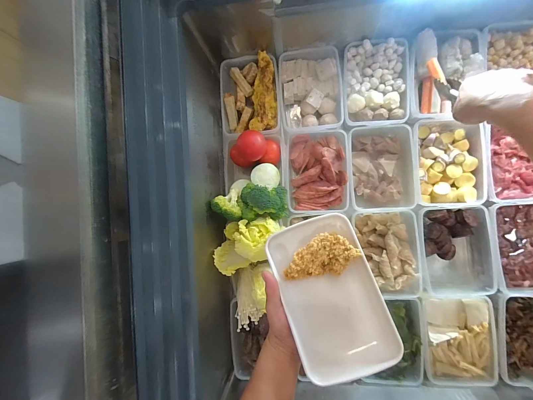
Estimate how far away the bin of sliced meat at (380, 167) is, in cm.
53.3
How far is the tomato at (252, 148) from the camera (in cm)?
51.8
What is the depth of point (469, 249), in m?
0.481
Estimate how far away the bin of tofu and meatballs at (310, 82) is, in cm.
55.2
